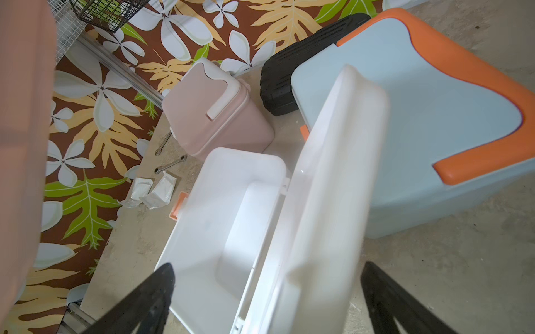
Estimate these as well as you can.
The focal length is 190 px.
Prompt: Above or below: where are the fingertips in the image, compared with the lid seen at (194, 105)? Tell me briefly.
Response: In the image, the fingertips are below the lid seen at (194, 105).

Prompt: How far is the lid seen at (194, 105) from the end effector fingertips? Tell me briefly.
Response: 34.4 centimetres.

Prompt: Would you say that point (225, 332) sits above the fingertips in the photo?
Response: No.

